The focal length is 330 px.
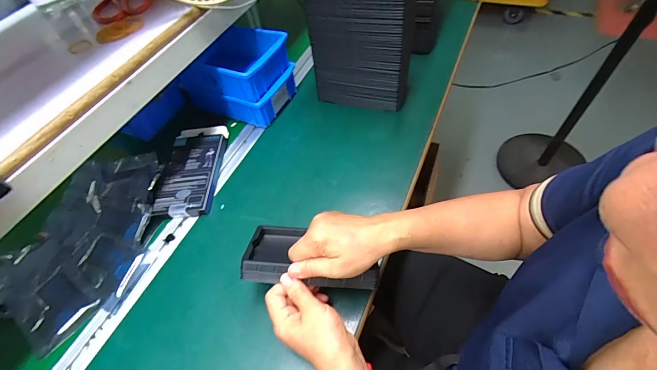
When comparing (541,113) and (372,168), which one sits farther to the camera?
(541,113)

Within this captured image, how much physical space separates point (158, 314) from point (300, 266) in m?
0.223

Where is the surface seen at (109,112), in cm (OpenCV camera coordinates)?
(-26.4, -8.7, 39.6)

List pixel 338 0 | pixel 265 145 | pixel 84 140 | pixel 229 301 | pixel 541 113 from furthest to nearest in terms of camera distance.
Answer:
pixel 541 113
pixel 265 145
pixel 338 0
pixel 229 301
pixel 84 140

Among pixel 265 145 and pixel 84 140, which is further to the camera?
pixel 265 145

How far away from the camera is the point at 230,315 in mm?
423

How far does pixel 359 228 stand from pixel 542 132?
54.93 inches

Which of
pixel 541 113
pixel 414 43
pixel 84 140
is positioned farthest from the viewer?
pixel 541 113

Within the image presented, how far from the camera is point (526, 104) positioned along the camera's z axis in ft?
4.327

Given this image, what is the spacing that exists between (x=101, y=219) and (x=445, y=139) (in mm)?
1128

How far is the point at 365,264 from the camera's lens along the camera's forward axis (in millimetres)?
353

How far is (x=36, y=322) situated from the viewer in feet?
1.448

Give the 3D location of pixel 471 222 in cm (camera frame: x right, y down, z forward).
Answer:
(17.0, 4.4, 39.0)

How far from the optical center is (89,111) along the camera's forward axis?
0.371m

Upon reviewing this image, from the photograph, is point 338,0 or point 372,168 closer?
point 338,0

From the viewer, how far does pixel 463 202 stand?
416mm

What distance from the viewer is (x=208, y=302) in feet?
1.416

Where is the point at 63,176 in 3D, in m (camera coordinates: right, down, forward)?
(-0.295, -0.009, 0.367)

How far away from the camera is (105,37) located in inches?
17.14

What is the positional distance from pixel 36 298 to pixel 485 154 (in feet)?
4.744

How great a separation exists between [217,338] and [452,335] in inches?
13.68

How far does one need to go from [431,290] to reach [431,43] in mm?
512

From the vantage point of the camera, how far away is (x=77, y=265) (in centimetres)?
48.9
